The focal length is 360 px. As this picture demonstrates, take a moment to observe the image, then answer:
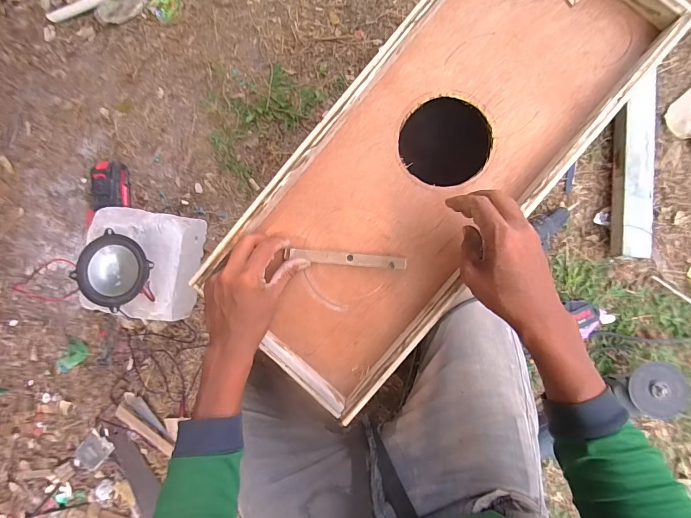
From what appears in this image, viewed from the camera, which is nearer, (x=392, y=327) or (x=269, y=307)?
(x=269, y=307)

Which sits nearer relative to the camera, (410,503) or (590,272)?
(410,503)

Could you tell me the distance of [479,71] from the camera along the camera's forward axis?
1.497 ft

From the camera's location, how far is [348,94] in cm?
44.3

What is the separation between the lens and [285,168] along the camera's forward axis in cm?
44.6

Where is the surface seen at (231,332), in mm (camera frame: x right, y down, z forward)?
(-129, 83, 402)

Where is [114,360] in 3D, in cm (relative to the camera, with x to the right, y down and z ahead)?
(-52.3, 23.0, 80.8)

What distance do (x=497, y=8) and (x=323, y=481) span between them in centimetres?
68.9

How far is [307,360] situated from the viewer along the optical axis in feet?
1.564

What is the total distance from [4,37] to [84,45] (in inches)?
8.17

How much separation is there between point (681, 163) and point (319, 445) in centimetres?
86.2

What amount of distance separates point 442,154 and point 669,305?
1.741 ft

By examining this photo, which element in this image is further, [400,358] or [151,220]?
[151,220]

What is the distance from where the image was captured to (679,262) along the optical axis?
703 millimetres

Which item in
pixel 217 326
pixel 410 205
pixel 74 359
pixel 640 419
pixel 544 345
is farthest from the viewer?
pixel 74 359

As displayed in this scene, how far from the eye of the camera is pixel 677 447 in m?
0.681

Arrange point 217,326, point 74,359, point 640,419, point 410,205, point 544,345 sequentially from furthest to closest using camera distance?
1. point 74,359
2. point 640,419
3. point 410,205
4. point 217,326
5. point 544,345

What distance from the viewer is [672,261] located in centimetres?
70.7

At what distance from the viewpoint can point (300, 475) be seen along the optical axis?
0.536 m

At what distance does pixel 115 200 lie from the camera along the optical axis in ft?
2.548

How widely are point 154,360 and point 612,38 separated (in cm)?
97.4

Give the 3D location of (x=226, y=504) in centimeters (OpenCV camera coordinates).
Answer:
(-11.8, 24.5, 35.5)

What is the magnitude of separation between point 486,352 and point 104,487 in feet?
2.947
